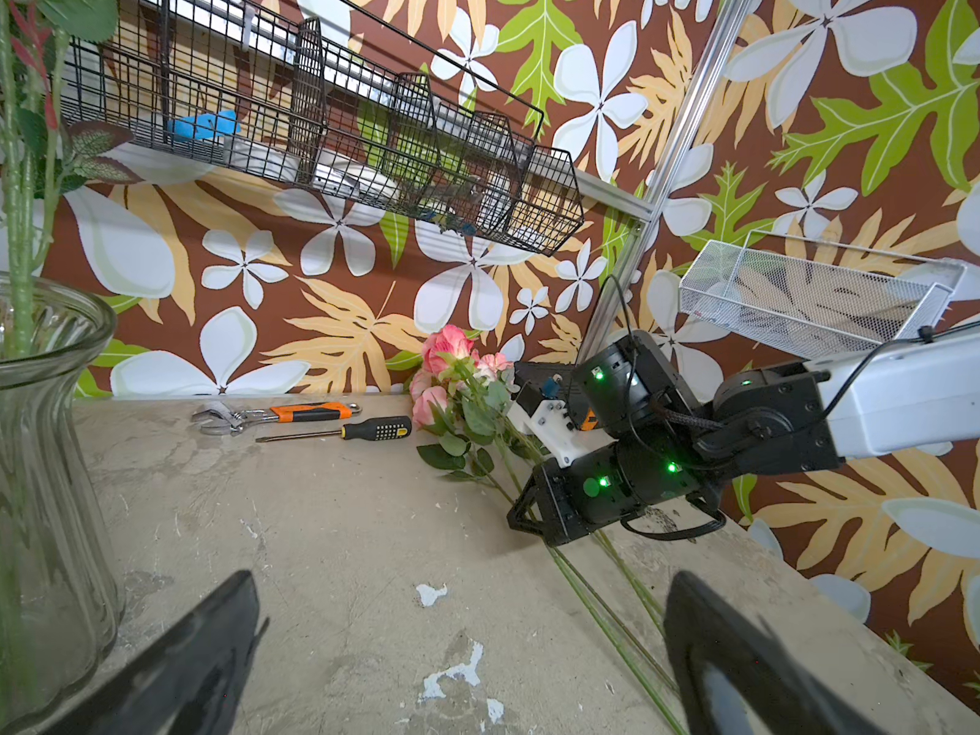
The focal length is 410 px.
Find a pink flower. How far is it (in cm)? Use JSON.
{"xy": [435, 396], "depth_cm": 56.7}
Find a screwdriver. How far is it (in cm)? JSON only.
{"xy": [389, 427], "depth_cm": 54.5}
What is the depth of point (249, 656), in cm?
9.1
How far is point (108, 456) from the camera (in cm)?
39.7
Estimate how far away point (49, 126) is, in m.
0.198
